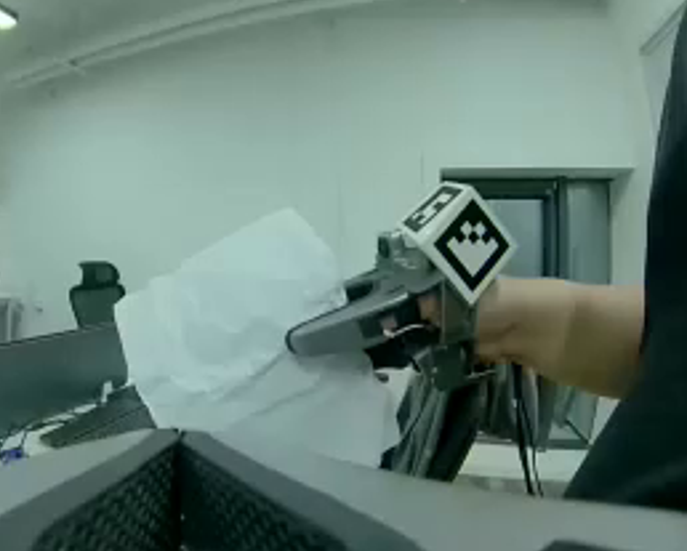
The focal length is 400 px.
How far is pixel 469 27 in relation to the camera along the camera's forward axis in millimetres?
2458

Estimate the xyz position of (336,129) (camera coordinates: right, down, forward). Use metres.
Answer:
(-0.008, -0.936, 2.561)

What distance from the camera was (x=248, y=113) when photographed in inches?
103.04

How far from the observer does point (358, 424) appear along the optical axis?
1.299ft

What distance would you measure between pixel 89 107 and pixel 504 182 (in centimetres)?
326.3

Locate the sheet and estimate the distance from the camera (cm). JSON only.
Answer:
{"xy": [230, 315], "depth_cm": 34.1}

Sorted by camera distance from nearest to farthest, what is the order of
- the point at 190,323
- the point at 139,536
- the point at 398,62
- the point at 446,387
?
the point at 139,536 → the point at 190,323 → the point at 446,387 → the point at 398,62

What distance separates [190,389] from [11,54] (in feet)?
14.924

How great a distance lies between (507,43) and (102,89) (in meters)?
3.099

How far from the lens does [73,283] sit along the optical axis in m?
2.876

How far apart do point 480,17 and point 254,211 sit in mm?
1979

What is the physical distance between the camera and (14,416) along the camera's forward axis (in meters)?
0.795

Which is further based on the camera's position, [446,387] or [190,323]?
[446,387]

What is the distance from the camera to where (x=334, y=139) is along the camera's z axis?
2.564m

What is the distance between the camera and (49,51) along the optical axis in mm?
2630

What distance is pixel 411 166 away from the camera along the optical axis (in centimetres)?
252.3

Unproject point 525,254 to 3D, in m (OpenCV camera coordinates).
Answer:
(1.205, -0.124, 2.774)

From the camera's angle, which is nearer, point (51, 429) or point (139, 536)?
point (139, 536)
